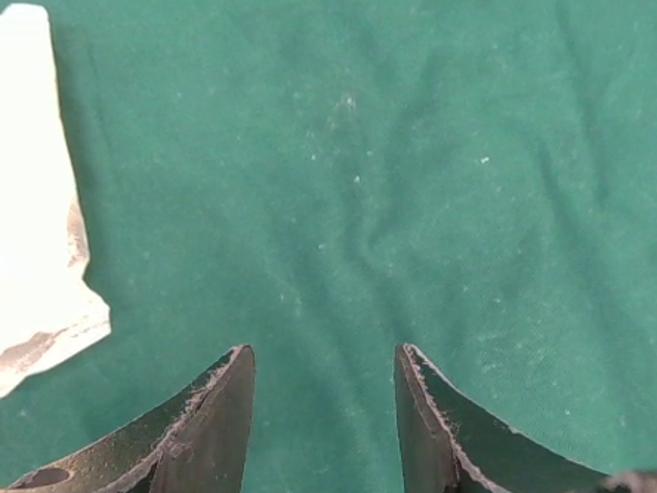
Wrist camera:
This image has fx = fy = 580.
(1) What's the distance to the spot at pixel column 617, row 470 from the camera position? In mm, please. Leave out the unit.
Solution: 237
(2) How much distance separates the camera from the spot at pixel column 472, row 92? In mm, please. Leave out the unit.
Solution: 240
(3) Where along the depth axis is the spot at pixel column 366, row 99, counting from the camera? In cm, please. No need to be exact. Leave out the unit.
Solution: 23
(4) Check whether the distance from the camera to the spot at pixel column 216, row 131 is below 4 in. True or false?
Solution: false
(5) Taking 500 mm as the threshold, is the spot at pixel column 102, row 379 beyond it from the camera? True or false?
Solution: false
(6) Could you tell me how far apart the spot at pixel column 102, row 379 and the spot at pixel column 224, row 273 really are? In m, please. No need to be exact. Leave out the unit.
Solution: 0.06
